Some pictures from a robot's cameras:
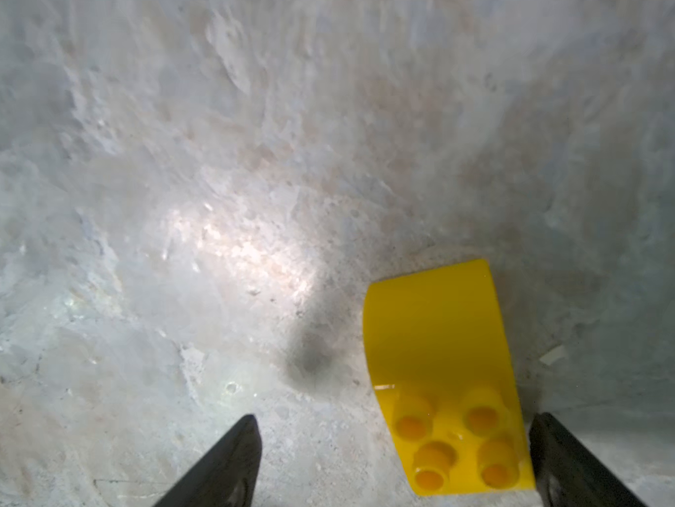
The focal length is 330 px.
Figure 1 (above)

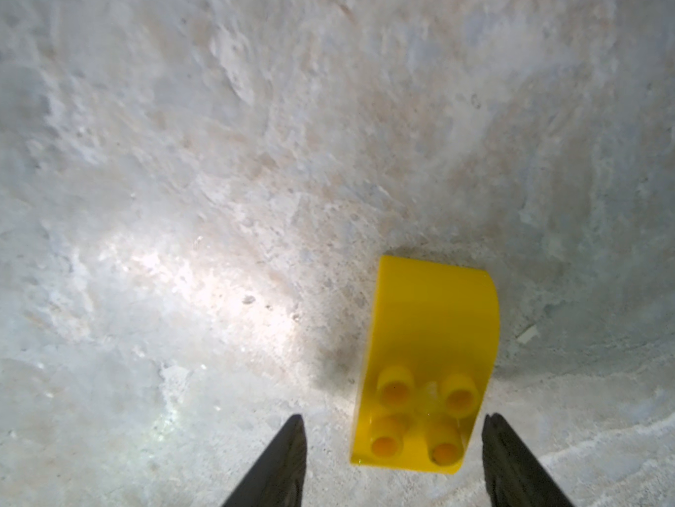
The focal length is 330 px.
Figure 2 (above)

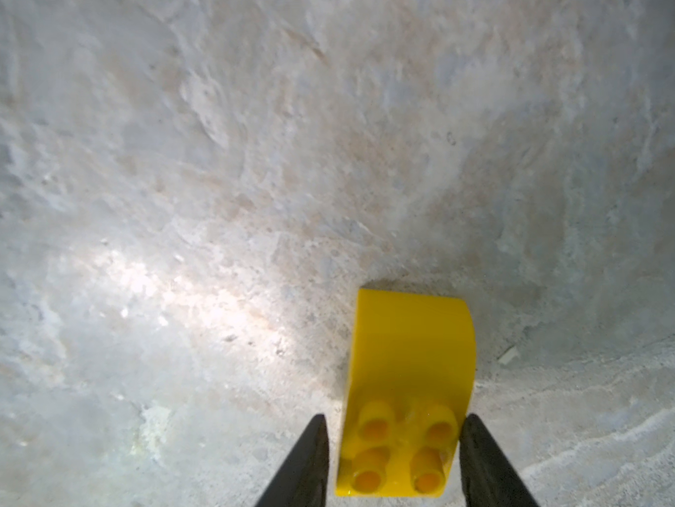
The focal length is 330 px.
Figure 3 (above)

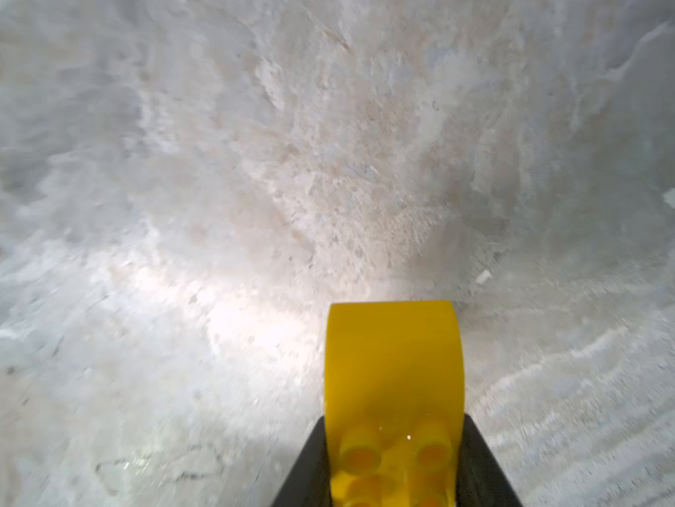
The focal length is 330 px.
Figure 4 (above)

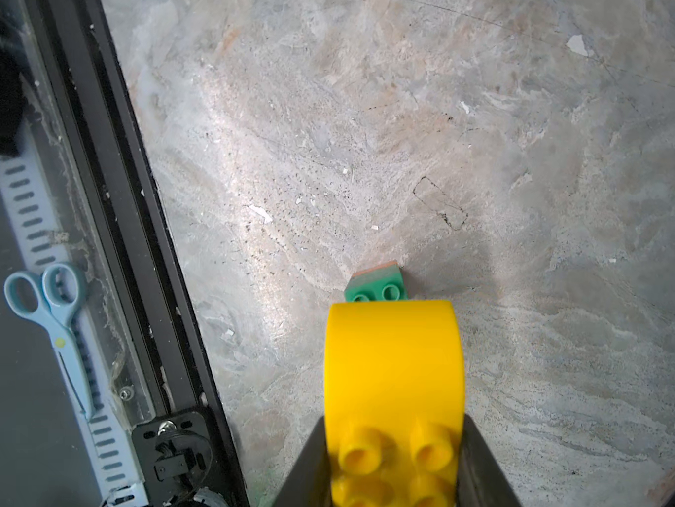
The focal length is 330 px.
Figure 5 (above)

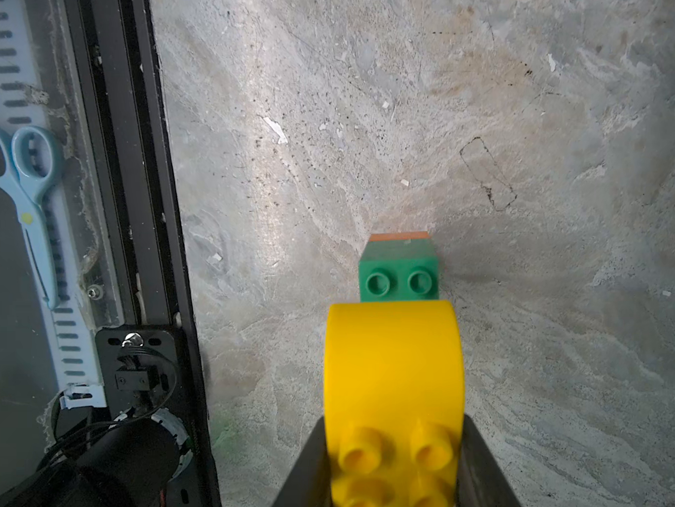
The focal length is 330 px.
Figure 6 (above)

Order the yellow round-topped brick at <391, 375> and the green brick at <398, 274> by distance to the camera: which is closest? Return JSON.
{"result": "yellow round-topped brick"}
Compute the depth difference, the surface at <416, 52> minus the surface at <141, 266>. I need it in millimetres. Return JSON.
{"result_mm": -73}
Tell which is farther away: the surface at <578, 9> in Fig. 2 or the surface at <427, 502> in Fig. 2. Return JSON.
{"result": "surface at <427, 502> in Fig. 2"}
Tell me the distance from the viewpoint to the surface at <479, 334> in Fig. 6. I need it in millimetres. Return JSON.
{"result_mm": 267}
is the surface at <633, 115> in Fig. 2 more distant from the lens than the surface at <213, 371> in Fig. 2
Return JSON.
{"result": false}
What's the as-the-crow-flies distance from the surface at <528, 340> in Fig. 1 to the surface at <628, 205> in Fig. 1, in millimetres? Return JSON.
{"result_mm": 39}
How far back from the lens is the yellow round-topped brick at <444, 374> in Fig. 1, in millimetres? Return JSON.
{"result_mm": 72}
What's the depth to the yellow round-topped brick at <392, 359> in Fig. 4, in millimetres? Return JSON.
{"result_mm": 77}
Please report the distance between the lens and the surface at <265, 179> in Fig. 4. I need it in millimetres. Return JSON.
{"result_mm": 125}
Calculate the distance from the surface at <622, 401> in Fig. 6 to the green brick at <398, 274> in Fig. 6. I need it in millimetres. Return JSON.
{"result_mm": 279}
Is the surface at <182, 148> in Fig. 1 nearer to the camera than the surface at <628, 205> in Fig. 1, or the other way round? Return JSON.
{"result": "surface at <628, 205> in Fig. 1"}
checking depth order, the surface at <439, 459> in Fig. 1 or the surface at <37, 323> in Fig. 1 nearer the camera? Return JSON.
{"result": "surface at <439, 459> in Fig. 1"}
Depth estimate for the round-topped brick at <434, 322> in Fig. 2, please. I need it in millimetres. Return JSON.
{"result_mm": 80}
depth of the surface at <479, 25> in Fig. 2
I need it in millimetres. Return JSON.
{"result_mm": 72}
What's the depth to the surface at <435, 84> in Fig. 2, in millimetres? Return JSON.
{"result_mm": 77}
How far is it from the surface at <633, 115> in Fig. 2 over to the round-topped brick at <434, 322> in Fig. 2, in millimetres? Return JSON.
{"result_mm": 70}
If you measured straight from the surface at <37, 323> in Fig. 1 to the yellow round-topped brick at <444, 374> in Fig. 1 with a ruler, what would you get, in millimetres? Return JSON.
{"result_mm": 140}
